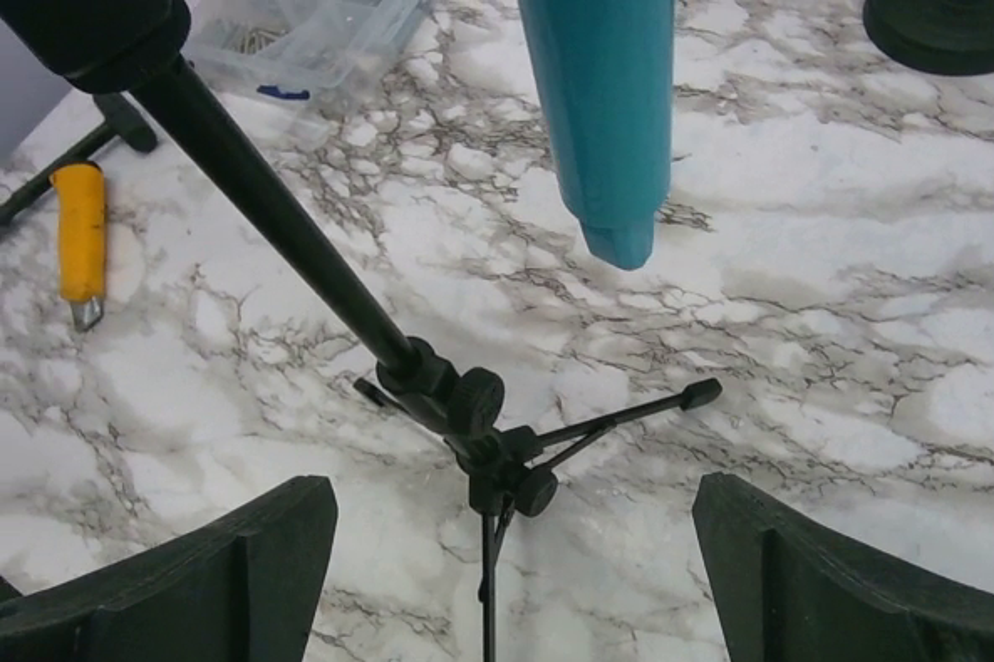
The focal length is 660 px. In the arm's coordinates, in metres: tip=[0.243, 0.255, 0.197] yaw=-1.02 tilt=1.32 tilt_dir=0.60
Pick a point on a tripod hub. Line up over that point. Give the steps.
Tripod hub: pixel (497, 461)
Where the gripper would land: (604, 608)
Gap right in the image: about -0.031 m
Gap up in the image: about 0.046 m
Image right, in the arm's axes = (cos(yaw), sin(yaw)) = (cos(-1.02), sin(-1.02)) = (0.523, -0.852)
Image up, in the arm's axes = (-sin(yaw), cos(yaw)) = (0.852, 0.523)
Move = gap right * image right + gap up * image up = -0.031 * (0.523, -0.852) + 0.046 * (0.852, 0.523) = (0.023, 0.050) m
Target = tip + move = (0.243, 0.255) + (0.023, 0.050) = (0.266, 0.305) m
Distance to move = sqrt(0.023^2 + 0.050^2) = 0.055 m
Lined up to begin with (within 0.02 m)? 0.055 >= 0.02, so no
